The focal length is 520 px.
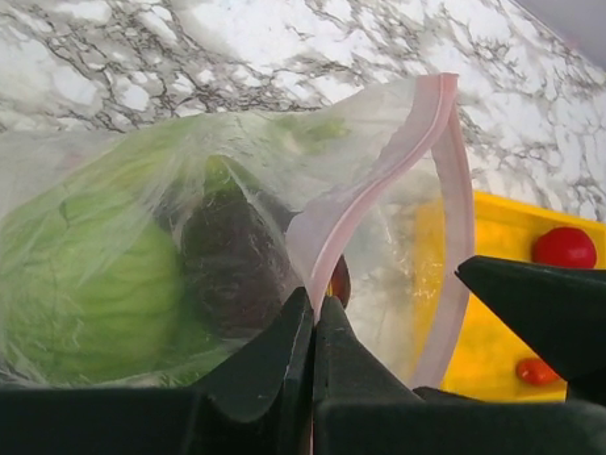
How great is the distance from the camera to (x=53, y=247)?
0.231 meters

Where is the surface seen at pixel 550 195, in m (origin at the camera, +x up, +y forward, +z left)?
(0.050, 0.773, -0.383)

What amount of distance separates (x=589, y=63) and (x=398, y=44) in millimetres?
490

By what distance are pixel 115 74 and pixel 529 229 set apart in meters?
0.558

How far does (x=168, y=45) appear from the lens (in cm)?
45.1

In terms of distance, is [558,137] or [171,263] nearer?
[171,263]

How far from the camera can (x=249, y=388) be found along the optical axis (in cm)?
7.9

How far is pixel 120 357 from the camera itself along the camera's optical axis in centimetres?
22.3

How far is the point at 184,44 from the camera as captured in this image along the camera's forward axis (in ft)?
1.507

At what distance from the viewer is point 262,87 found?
499 mm

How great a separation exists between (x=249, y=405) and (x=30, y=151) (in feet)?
1.211

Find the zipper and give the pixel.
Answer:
[372, 178]

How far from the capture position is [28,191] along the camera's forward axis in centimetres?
36.8

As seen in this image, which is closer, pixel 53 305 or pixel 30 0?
pixel 53 305

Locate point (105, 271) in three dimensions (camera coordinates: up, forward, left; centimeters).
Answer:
(-1.9, 22.2, 8.3)

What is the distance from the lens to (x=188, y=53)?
18.15 inches

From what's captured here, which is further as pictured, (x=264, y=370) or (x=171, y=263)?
(x=171, y=263)

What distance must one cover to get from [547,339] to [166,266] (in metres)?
0.173
